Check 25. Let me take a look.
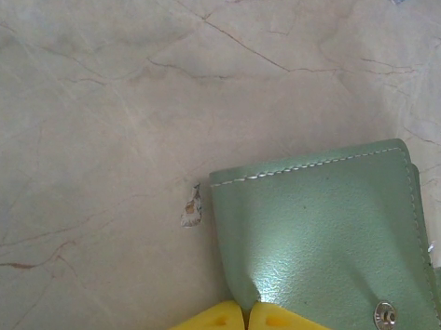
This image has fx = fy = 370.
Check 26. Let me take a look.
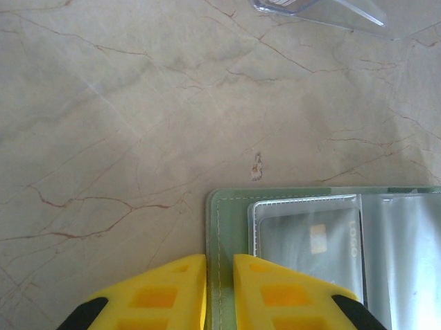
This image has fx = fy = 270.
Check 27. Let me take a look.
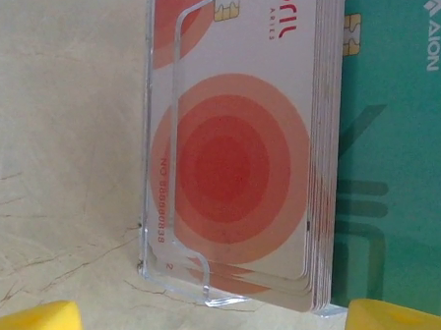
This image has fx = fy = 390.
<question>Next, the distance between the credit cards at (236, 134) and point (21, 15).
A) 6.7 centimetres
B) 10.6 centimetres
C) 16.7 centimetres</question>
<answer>A</answer>
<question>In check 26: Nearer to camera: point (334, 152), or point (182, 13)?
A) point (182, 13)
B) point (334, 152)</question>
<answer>A</answer>
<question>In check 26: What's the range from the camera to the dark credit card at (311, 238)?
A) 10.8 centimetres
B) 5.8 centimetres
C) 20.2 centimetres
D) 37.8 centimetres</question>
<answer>A</answer>
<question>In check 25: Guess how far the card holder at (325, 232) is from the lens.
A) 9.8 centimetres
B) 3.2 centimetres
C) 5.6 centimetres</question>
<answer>A</answer>
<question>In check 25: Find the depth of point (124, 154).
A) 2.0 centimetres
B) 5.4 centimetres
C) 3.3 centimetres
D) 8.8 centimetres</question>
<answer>D</answer>
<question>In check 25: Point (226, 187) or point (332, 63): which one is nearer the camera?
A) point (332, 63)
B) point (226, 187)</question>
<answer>B</answer>
